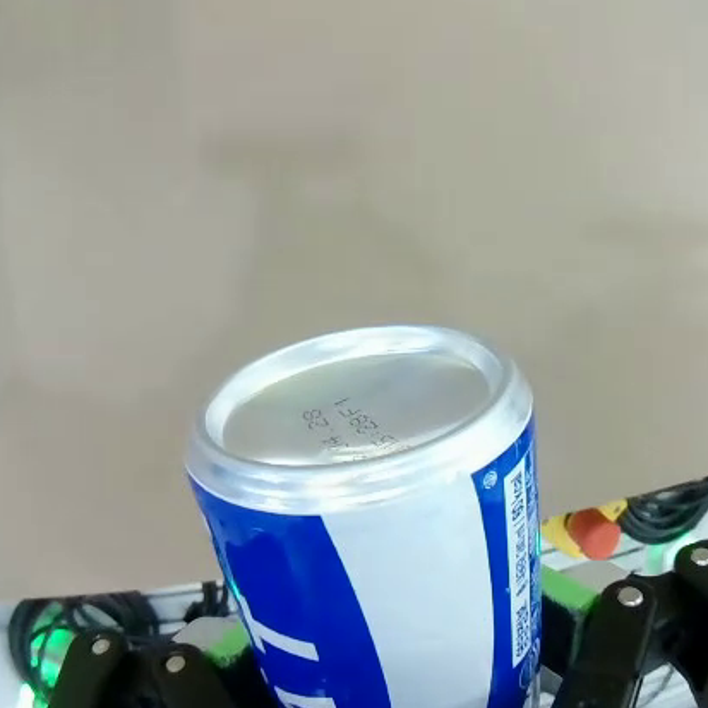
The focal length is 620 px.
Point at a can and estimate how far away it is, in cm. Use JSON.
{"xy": [362, 465], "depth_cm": 8.1}
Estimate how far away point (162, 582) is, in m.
0.364
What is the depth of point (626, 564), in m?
0.607
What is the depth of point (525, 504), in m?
0.093
